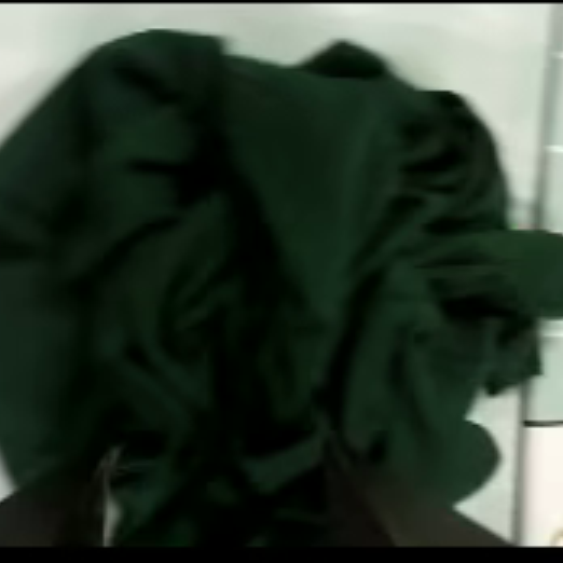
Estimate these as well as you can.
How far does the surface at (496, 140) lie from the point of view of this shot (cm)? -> Around 41.3 cm.
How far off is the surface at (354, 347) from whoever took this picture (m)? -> Estimated at 0.333 m.
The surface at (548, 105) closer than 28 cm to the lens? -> Nope.
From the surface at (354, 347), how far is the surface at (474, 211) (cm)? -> ~9.6 cm
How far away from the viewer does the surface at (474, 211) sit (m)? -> The camera is 0.372 m from the surface at (474, 211).
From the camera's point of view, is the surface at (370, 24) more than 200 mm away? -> Yep.
